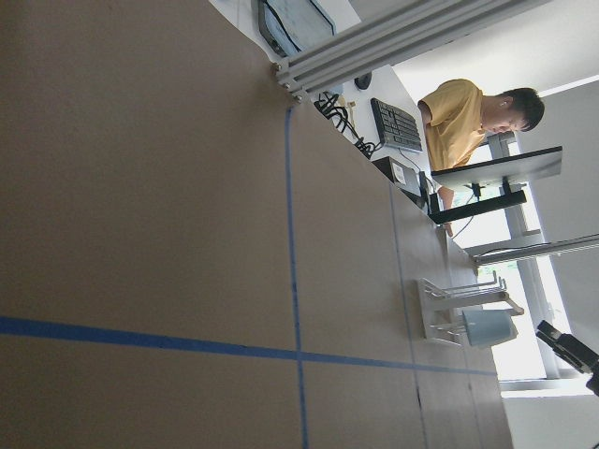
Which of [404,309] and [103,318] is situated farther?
[404,309]

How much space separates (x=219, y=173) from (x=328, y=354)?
0.284 metres

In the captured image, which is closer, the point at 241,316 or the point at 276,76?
the point at 241,316

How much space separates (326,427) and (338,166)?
41.6 centimetres

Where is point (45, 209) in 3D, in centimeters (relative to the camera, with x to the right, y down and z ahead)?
(-18.0, -1.3, 30.7)

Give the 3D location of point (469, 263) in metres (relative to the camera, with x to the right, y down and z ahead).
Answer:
(0.589, 0.126, 1.516)

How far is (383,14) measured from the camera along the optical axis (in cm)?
54.1

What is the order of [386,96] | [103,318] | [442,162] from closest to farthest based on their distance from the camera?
[103,318] < [386,96] < [442,162]

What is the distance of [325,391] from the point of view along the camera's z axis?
0.557m

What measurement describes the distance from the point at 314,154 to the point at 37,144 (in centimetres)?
43.3

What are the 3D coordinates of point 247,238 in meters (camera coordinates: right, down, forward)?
(-0.060, 0.014, 0.496)

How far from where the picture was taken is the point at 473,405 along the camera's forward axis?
1.113 meters

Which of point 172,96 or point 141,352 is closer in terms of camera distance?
point 141,352

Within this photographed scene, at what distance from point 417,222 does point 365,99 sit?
425 mm

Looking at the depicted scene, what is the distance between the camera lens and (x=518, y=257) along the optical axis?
4.942 ft

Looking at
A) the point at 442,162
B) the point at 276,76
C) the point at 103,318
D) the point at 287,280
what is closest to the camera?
the point at 103,318

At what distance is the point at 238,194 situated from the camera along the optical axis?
49.9cm

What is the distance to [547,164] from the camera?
1198 mm

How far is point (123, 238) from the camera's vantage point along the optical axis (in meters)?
0.356

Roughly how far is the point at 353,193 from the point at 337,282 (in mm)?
200

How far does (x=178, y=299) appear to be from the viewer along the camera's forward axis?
1.280ft

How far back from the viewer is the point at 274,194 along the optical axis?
0.564 meters

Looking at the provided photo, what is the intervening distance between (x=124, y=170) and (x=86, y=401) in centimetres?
18.4
